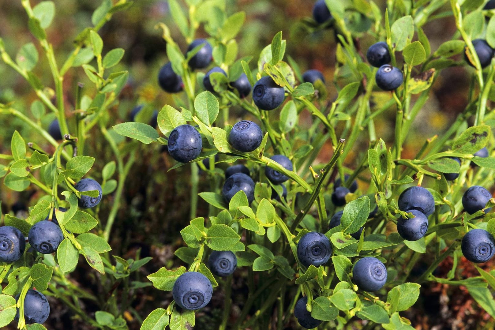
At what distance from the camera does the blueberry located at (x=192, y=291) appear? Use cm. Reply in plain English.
The blueberry located at (x=192, y=291) lies at roughly 15.3 centimeters from the camera.
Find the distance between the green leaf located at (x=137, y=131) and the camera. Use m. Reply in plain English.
Seen from the camera, the green leaf located at (x=137, y=131) lies at a depth of 0.162 meters.
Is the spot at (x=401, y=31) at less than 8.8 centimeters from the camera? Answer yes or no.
No.
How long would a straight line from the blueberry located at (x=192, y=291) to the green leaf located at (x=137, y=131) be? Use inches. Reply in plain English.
From the blueberry located at (x=192, y=291) to the green leaf located at (x=137, y=131) it is 1.5 inches.
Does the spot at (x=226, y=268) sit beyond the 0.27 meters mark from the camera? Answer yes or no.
No.
